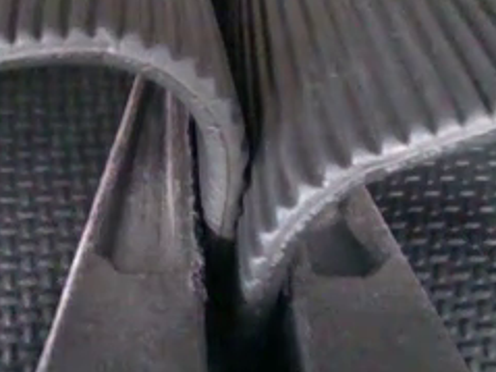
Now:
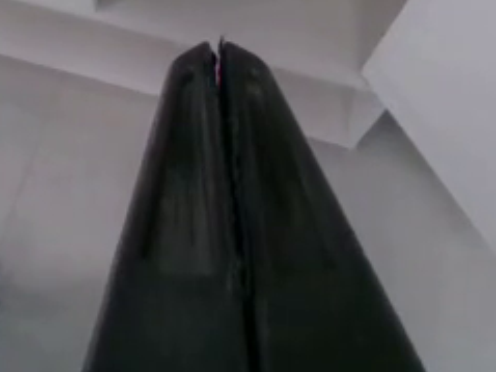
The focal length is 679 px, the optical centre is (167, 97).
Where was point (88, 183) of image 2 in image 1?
out of view
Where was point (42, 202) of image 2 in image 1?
out of view
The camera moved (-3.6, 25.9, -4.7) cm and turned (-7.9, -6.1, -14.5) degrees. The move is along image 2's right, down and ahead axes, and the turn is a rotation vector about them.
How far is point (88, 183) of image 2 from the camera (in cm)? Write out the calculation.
In image 1: out of view, so can't triangulate
Depth: about 78.8 cm
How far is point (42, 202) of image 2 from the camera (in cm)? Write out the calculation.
In image 1: out of view, so can't triangulate
Depth: about 77.9 cm
